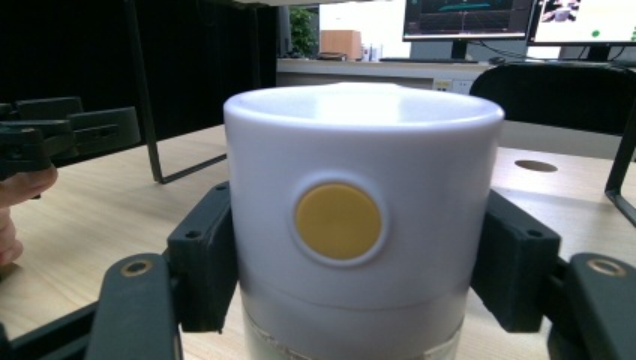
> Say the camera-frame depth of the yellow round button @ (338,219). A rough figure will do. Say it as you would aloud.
two inches
